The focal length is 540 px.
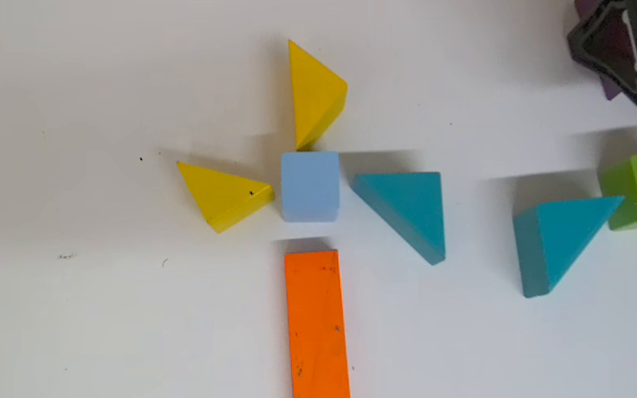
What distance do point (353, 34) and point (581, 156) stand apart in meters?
0.137

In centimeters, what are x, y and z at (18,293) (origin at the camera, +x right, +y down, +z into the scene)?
(-18.1, 5.3, 29.2)

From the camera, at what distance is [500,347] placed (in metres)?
0.296

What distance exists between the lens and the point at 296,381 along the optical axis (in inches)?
10.81

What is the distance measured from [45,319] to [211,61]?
7.00 inches

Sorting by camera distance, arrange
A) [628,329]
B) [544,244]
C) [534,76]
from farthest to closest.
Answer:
[534,76] > [628,329] > [544,244]

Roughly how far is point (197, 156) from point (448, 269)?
152 millimetres

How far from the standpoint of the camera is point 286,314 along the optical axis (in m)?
0.295

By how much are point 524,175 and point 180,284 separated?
196mm

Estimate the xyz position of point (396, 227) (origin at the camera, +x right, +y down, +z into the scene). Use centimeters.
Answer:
(3.8, 1.5, 29.8)

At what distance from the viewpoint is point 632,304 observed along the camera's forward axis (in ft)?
0.993

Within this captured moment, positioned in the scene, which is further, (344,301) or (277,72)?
(277,72)

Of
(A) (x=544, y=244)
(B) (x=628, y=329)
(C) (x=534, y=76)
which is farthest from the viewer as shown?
(C) (x=534, y=76)

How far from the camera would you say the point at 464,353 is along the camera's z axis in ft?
0.967

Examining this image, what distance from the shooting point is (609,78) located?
31.4cm

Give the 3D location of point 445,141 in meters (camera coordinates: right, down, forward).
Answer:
(0.066, -0.029, 0.318)

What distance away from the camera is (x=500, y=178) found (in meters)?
0.315

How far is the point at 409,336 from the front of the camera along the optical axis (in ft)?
0.970

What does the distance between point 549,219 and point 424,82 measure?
0.097m

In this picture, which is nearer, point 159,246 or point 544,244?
point 544,244

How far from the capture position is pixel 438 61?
0.328m

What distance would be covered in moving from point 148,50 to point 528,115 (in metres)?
0.223

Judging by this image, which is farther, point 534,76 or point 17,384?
point 534,76
